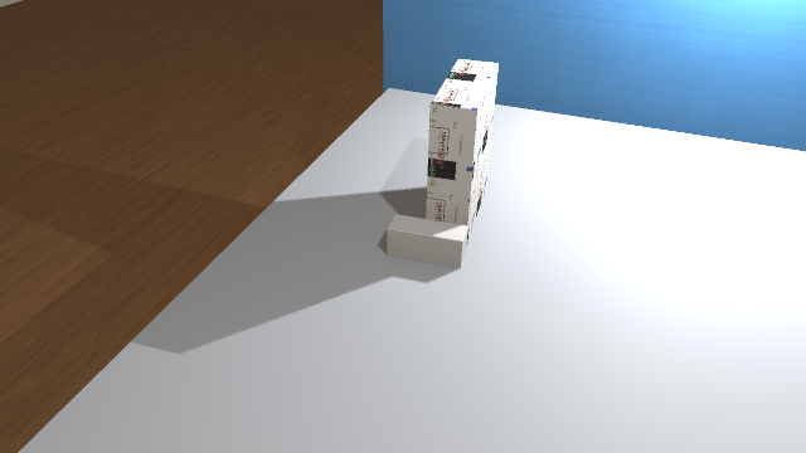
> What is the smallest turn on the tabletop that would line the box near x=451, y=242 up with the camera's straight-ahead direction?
74 degrees.
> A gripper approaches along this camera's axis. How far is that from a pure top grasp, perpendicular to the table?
55 degrees.
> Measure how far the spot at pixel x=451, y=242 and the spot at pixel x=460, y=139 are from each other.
135 mm.
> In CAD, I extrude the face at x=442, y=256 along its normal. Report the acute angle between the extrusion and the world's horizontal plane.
0 degrees.
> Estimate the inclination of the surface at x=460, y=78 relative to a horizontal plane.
0 degrees.
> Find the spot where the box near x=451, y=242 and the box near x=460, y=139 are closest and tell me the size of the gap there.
5 mm.
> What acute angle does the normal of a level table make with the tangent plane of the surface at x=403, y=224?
89 degrees.
